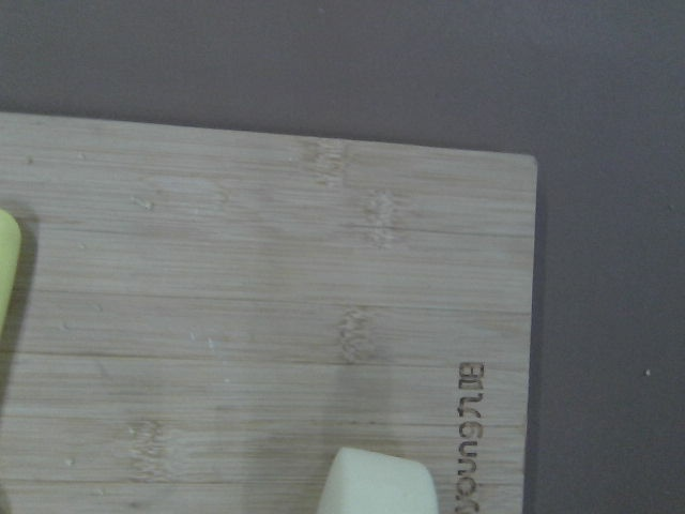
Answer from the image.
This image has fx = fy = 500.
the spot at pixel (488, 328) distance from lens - 0.202 m
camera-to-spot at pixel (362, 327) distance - 0.195 m
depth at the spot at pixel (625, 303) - 0.218 m
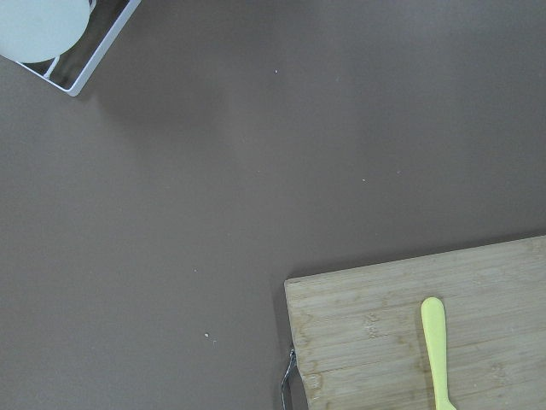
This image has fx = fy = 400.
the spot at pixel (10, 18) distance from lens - 0.244 m
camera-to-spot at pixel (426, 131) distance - 0.396 m
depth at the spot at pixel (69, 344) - 0.356 m
